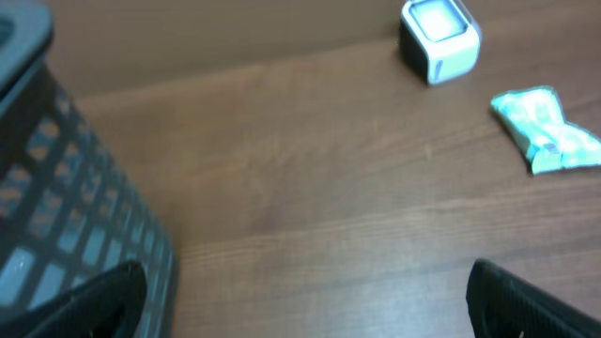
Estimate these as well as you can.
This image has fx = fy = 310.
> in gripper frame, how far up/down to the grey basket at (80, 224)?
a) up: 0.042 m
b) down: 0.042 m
b) down: 0.042 m
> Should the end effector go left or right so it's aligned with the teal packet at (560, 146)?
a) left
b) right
b) right
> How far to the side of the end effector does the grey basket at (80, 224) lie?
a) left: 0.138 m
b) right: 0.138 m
a) left: 0.138 m
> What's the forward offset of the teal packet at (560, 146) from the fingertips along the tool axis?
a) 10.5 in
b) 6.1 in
a) 10.5 in
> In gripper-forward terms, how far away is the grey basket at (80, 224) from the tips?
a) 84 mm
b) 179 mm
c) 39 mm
a) 84 mm
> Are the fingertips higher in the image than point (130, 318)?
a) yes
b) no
a) yes
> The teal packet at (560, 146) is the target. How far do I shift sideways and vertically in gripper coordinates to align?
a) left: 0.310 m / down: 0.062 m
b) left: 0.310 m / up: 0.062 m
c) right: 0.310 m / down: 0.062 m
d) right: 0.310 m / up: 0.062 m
c) right: 0.310 m / down: 0.062 m
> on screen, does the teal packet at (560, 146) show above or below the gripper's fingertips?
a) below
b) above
b) above
